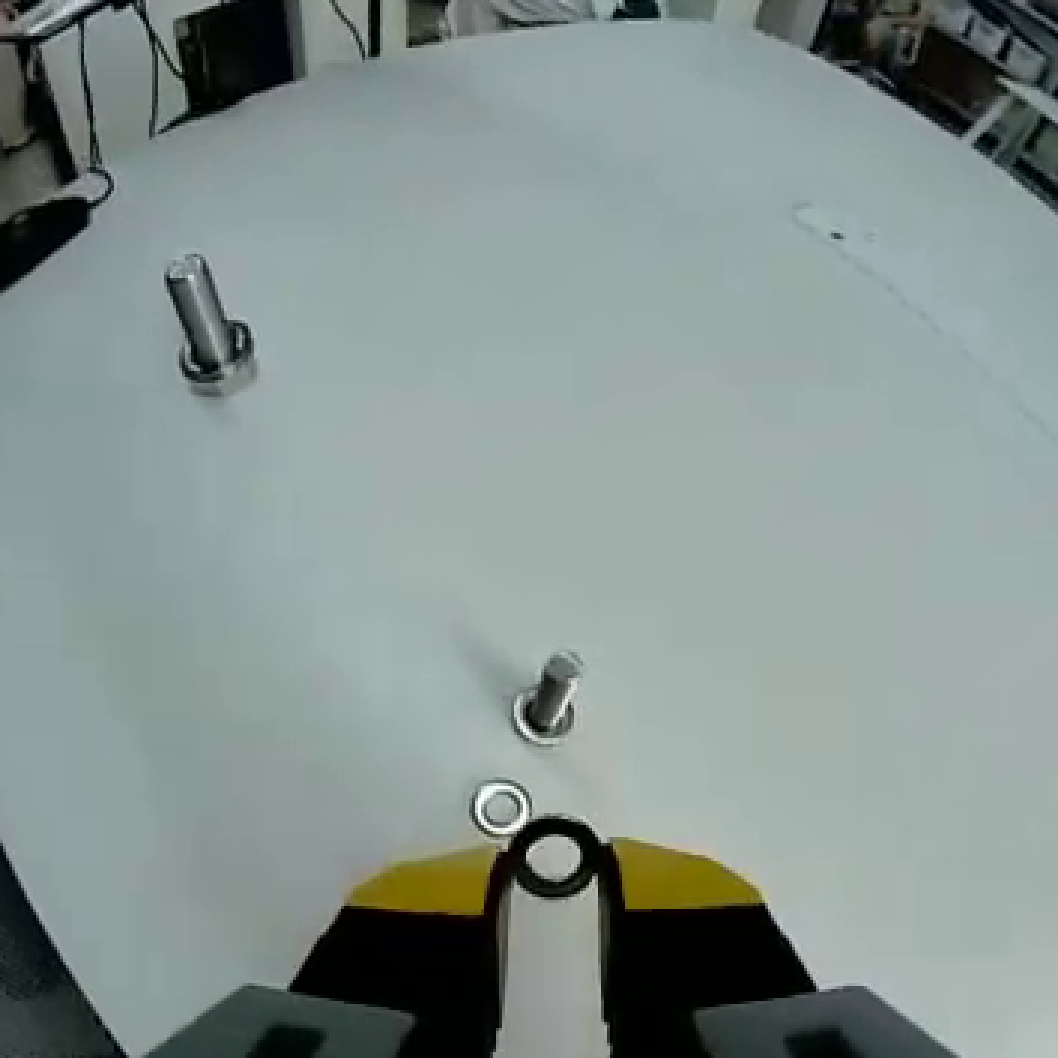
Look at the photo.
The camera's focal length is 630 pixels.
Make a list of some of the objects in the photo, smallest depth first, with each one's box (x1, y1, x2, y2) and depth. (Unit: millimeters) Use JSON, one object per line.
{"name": "silver metal bolt", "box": [514, 652, 583, 747], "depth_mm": 182}
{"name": "silver metal bolt", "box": [167, 254, 257, 395], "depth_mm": 248}
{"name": "silver metal washer", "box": [179, 323, 257, 397], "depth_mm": 257}

